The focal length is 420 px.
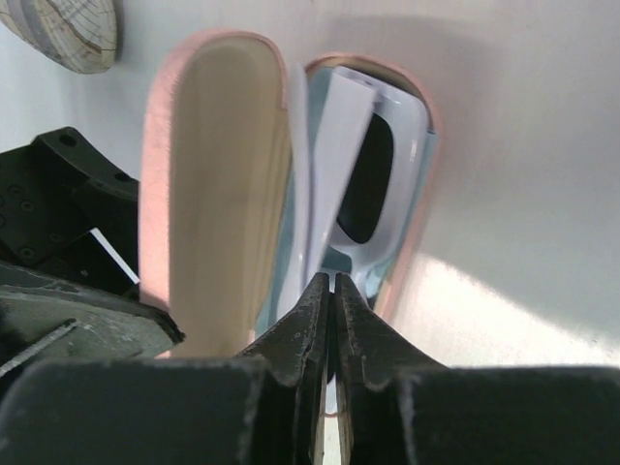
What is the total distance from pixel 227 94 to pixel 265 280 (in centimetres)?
8.4

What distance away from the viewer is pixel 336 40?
15.8cm

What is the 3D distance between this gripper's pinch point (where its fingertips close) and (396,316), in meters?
0.041

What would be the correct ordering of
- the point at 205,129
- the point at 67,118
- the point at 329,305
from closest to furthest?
the point at 329,305 → the point at 205,129 → the point at 67,118

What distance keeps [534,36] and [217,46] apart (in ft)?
0.294

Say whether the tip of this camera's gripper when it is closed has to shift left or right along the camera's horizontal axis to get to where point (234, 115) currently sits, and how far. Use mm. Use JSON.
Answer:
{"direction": "left", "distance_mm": 33}

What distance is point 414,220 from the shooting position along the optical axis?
0.149 meters

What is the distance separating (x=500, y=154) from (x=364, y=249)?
5.7 cm

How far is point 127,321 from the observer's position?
134 mm

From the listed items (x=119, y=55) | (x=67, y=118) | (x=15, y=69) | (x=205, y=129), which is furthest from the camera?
(x=15, y=69)

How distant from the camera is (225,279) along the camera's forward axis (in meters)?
0.172

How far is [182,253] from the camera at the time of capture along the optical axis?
0.137 metres

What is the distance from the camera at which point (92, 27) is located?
0.230 m

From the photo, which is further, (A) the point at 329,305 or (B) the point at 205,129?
(B) the point at 205,129

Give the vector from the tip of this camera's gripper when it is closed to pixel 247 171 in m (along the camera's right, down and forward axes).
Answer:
(-0.031, -0.040, 0.010)

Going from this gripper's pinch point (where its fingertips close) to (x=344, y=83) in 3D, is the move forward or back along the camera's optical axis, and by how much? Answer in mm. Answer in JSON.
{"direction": "back", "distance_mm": 19}

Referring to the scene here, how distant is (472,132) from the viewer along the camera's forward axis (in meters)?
0.133

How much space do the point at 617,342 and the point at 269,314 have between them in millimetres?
129

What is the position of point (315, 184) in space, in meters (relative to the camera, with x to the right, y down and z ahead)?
(0.002, -0.016, 0.142)

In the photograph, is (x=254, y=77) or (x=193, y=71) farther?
(x=254, y=77)

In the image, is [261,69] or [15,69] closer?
[261,69]

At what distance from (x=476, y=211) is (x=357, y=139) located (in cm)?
4.8

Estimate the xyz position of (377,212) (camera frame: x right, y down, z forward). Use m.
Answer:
(0.024, -0.007, 0.148)

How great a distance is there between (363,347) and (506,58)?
97 millimetres

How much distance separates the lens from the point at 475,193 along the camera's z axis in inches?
5.39

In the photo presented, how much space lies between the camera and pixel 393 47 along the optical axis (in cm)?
14.3

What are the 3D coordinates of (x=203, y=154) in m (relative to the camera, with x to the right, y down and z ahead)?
(-0.035, -0.026, 0.139)
